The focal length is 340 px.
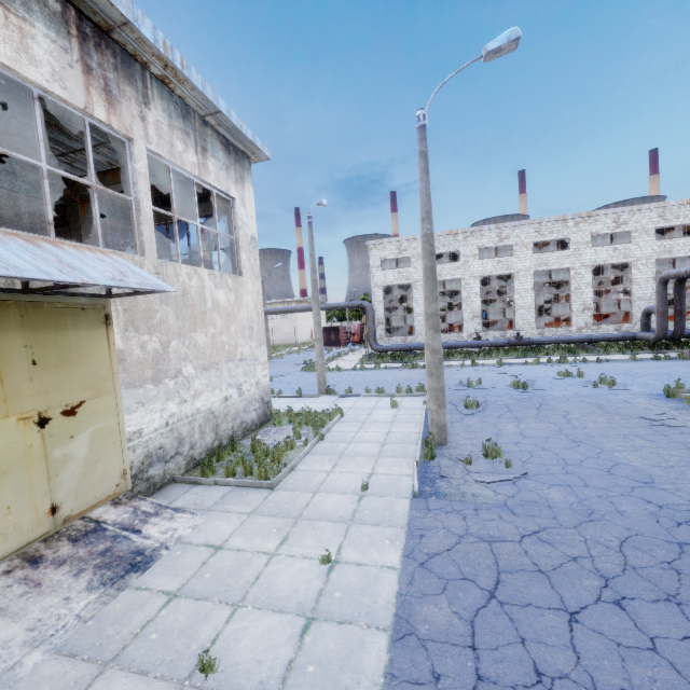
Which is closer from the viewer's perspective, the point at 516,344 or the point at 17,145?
the point at 17,145

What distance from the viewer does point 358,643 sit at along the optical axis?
3852 mm

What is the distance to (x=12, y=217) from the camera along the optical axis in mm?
15695

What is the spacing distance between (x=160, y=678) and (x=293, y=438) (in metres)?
7.37

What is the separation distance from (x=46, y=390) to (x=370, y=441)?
7.57 metres

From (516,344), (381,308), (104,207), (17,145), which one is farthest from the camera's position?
(381,308)

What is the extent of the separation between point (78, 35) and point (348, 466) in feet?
34.7

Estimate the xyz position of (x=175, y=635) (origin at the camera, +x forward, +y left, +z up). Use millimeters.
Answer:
(4113, 2025, -3464)

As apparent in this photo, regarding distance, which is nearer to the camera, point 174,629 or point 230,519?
point 174,629

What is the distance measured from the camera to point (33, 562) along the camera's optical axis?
5168mm

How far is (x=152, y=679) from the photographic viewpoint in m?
3.60

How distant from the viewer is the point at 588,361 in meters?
21.6

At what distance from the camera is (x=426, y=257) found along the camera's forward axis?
923cm

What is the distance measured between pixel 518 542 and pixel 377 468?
3557 millimetres

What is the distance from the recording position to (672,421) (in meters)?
10.1

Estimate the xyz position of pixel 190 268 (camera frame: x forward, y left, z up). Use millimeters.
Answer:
(9359, 4197, 2062)

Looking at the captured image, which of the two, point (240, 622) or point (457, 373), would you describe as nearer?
point (240, 622)

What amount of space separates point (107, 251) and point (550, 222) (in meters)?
33.5

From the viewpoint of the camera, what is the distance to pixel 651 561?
4.75 meters

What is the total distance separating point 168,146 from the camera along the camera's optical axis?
8812mm

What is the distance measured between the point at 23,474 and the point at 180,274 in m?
5.34

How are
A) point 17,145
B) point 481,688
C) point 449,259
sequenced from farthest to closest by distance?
point 449,259, point 17,145, point 481,688

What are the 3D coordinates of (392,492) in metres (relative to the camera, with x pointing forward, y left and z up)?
(7.15, -0.99, -3.05)
